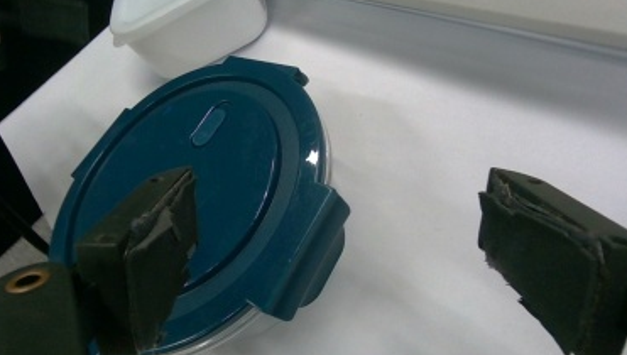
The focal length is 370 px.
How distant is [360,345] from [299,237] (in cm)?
7.6

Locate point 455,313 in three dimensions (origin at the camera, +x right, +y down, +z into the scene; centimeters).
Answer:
(6.4, 6.1, 16.7)

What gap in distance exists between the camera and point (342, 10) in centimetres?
29.5

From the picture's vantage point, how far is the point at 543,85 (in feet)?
0.667

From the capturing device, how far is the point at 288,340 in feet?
0.613

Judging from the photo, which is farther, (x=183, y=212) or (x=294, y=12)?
(x=294, y=12)

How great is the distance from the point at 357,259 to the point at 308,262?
6.7 centimetres

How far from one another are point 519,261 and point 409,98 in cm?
16.5

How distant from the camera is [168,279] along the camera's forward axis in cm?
7.6

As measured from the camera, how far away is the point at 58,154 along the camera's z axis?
1.124 feet

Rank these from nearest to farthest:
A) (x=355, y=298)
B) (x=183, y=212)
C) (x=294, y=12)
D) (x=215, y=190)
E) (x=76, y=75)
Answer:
(x=183, y=212), (x=215, y=190), (x=355, y=298), (x=294, y=12), (x=76, y=75)

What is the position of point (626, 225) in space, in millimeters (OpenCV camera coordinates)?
(134, 21, 160)

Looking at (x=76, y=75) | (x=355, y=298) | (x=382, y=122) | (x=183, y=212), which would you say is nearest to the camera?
(x=183, y=212)

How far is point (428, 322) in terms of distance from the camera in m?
0.169

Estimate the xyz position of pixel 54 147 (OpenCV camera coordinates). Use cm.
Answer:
(-25.2, -2.9, 35.1)

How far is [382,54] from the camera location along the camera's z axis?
25.7cm

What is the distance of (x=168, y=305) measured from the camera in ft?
0.250

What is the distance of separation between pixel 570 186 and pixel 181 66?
290mm

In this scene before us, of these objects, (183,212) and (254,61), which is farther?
(254,61)

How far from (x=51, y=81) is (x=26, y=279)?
1.529ft

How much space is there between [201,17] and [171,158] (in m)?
0.156

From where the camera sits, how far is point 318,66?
0.274 meters

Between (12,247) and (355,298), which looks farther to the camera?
(12,247)
